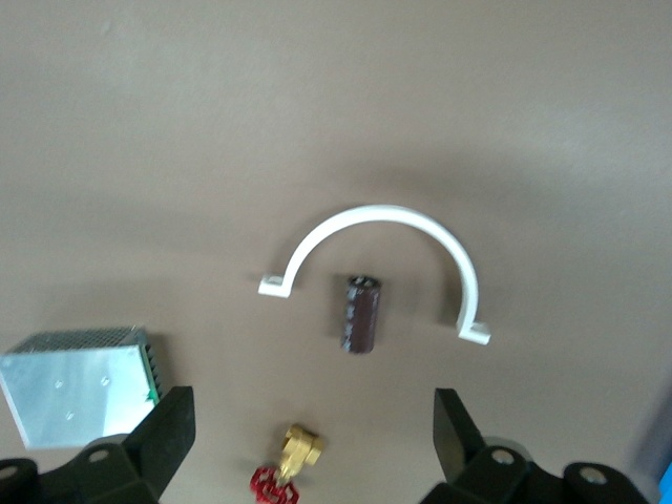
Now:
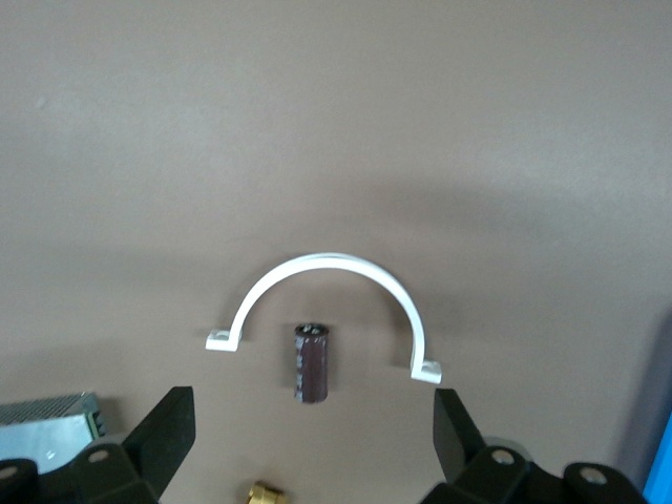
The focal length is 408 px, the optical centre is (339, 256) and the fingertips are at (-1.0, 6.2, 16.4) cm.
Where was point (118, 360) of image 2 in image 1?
[169, 298]
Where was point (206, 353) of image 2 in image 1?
[258, 297]
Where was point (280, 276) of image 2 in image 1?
[338, 227]
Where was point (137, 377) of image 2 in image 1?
[187, 315]
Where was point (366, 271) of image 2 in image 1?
[425, 226]
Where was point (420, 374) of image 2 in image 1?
[468, 334]
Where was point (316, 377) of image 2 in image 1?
[364, 329]
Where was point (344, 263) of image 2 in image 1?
[403, 216]
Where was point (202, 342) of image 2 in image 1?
[254, 286]
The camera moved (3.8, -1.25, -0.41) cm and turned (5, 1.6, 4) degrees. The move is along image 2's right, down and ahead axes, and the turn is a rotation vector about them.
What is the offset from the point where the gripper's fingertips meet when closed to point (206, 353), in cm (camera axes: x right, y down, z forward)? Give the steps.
Match in image 1: (258, 297)
Lens distortion: small
Corrected for the turn = (258, 297) rotated by (-5, -1.6, -4) degrees = (249, 340)
Shift in x = 249 - 206 = 43 px
Pixels from centre = 249 - 339 = -90 px
Depth = (focal length * move right - pixels from centre * move ahead) / shift = (408 * 3.8 - (-90) * (-0.41)) / 43 = (1550.4 - 36.9) / 43 = 1513.5 / 43 = 35.2 cm
Right of the camera = (x - centre x) * depth / focal length = (206 - 339) * 35.2 / 408 = -11.5 cm
Down from the camera = (y - centre y) * depth / focal length = (353 - 256) * 35.2 / 408 = 8.4 cm
From the fingertips = (right, down, depth) - fingertips = (-11.5, 8.4, 35.2) - (-1.0, 6.2, 16.4) = (-10.5, 2.2, 18.8) cm
If I closed now, would that point be between the fingertips? no
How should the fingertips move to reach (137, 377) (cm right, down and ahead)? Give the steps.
Match in image 1: (187, 315)
Lens distortion: small
Corrected for the turn = (187, 315) rotated by (-5, -1.6, -4) degrees = (177, 364)
Shift in x = 177 - 137 = 40 px
Pixels from centre = 177 - 339 = -162 px
Depth = (focal length * move right - pixels from centre * move ahead) / shift = (408 * 3.8 - (-162) * (-0.41)) / 40 = (1550.4 - 66.42) / 40 = 1483.98 / 40 = 37.1 cm
Right of the camera: about -18.6 cm
Down from the camera: about 11.1 cm
From the fingertips = (right, down, depth) - fingertips = (-18.6, 11.1, 37.1) - (-1.0, 6.2, 16.4) = (-17.6, 4.9, 20.7) cm
If I closed now, would that point be between the fingertips? no
